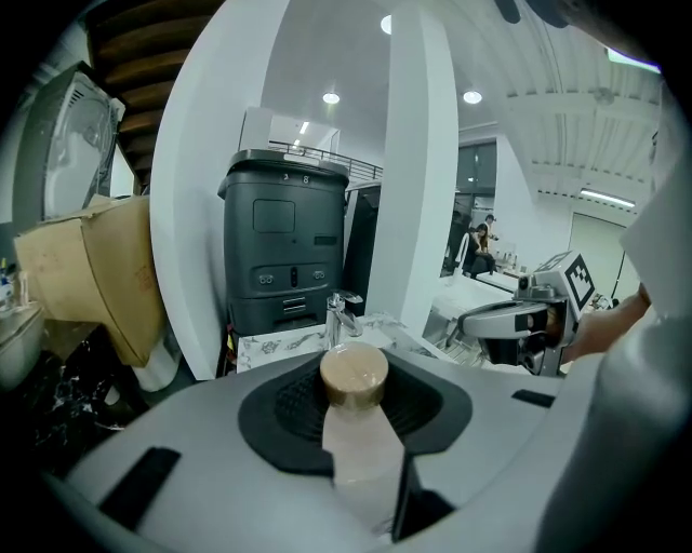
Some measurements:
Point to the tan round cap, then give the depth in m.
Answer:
(355, 373), 0.075m
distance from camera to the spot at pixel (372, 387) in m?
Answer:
approx. 0.069m
